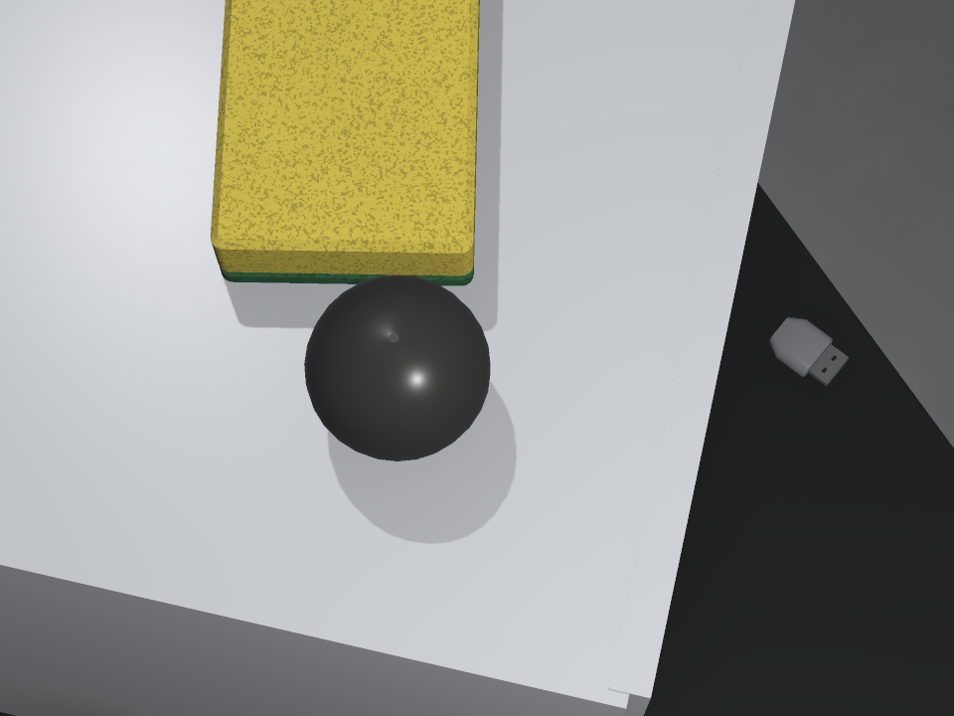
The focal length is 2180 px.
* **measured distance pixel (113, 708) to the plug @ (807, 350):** 29.9 cm
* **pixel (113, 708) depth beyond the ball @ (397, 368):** 23.6 cm
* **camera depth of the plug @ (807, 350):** 83.9 cm
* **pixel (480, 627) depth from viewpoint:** 50.5 cm
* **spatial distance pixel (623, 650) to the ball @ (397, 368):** 8.6 cm
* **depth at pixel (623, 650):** 50.3 cm
